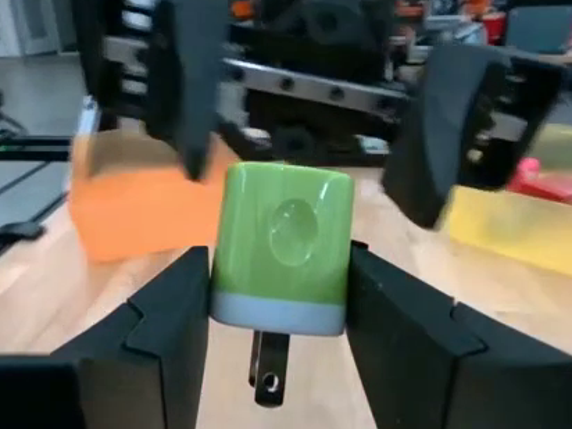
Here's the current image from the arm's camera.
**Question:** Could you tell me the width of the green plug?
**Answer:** ~0.029 metres

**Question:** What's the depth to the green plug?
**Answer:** ~0.094 metres

